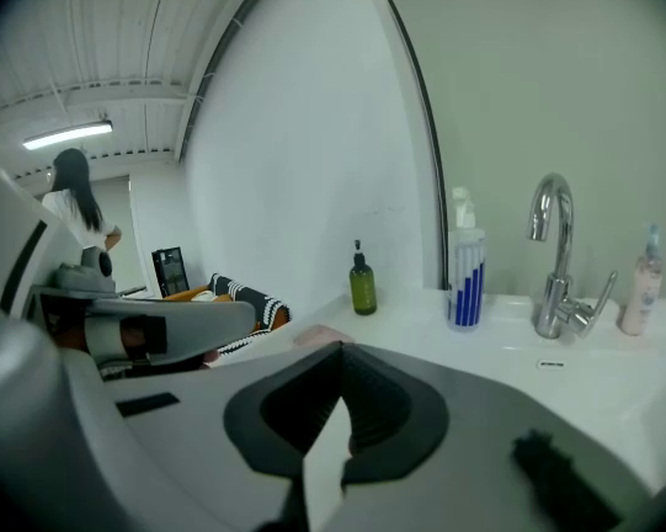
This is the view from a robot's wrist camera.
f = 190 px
Which is more close to camera, point (470, 102) or point (181, 169)? Answer: point (470, 102)
Depth to point (360, 319), please. No need to be exact. Answer: 17 inches
Depth reading at point (442, 302)? No need to be exact. Answer: 14 inches
How far away does point (478, 223) sit from the point where this was shot? No need to be exact. Answer: 16 inches
how far away is point (181, 169) from point (360, 319)
No need to be exact. Answer: 160 inches
Measure the straight-line distance from point (478, 223) to point (442, 302). No need to be exact. Answer: 10 inches
Looking at this photo, is point (305, 271) farther from the camera than point (392, 312)? (Y/N) Answer: Y
